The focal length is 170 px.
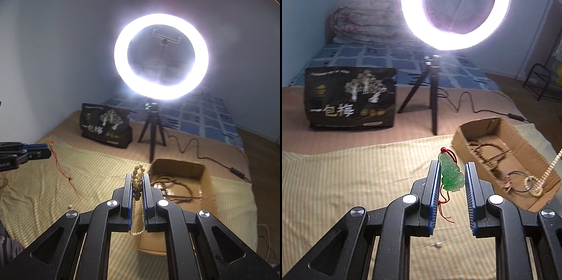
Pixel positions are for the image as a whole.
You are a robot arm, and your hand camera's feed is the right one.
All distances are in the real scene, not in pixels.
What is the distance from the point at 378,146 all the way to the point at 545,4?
2.40 metres

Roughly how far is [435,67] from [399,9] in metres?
0.79

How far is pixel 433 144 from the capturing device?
0.42 metres

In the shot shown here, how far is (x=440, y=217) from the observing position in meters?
0.30

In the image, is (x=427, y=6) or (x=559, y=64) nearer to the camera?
(x=427, y=6)

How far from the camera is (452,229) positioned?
280 millimetres

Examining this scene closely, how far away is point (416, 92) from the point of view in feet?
1.95

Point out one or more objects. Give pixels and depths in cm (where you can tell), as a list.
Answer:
- brown bead string [487, 150]
- green jade pendant [451, 175]: 11.5 cm
- black printed bag [350, 99]: 37.2 cm
- yellow striped cloth [326, 192]: 28.5 cm
- pearl necklace [554, 160]
- tripod [433, 98]: 42.4 cm

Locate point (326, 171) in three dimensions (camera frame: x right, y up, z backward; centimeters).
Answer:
(-20.1, -6.9, -31.6)

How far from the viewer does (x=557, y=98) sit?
6.016 feet

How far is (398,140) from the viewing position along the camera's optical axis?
0.42 meters

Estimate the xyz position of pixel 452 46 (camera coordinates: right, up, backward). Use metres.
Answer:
(0.064, 0.212, -0.345)

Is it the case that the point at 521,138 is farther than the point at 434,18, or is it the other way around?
the point at 521,138

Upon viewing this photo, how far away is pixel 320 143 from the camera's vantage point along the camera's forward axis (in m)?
0.36

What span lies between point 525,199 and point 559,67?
2.20 m

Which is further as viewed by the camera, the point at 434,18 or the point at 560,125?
the point at 560,125

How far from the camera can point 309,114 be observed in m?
0.35

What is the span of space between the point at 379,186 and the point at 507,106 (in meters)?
0.60
